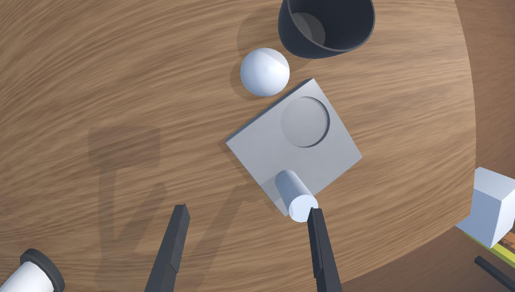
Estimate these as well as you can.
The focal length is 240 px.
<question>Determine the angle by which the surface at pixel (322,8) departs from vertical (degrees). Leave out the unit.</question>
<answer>11</answer>
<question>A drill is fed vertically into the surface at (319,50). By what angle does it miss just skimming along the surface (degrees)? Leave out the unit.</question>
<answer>0</answer>
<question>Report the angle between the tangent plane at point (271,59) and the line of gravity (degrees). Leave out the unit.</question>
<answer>67</answer>
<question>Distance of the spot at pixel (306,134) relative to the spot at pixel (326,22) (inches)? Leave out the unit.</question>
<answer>4</answer>
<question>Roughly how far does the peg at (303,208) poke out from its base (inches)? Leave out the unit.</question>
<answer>2</answer>
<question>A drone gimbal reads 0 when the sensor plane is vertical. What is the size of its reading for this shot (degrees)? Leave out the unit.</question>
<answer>78</answer>
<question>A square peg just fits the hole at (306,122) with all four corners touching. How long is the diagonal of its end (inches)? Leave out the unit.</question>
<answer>2</answer>
